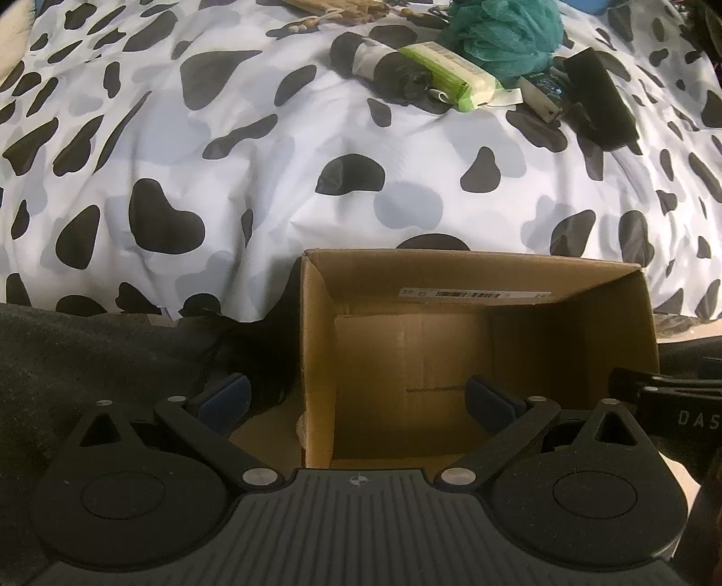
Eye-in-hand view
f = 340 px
Query: Identify the one closer to the camera: the point at x=262, y=157 or the point at x=539, y=141.
Result: The point at x=262, y=157.
Query: Depth reading at the point at x=326, y=150?
Result: 21.7 cm.
Query: distance camera the point at x=573, y=392
Result: 27.1 cm.
Query: How far is the point at x=539, y=141 away from the point at x=262, y=157?
Result: 22.9 cm.
Query: how about the point at x=587, y=341, is it farther than 10 cm from the camera
Result: Yes.
Query: distance camera the point at x=320, y=296
Result: 21.8 cm.
